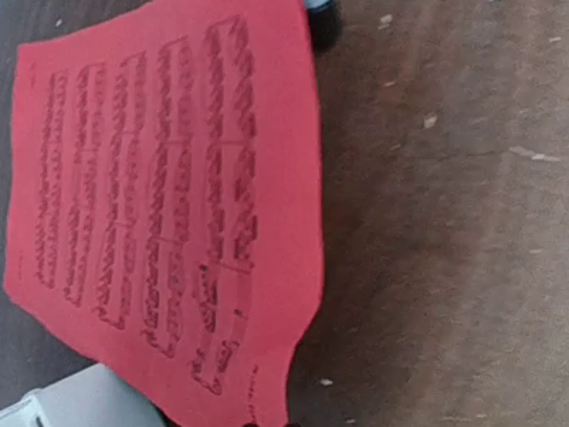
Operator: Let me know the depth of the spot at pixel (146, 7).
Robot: 25.6 cm
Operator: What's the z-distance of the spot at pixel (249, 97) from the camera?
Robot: 22.4 cm
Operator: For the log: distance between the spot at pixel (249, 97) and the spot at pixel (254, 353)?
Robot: 12.1 cm
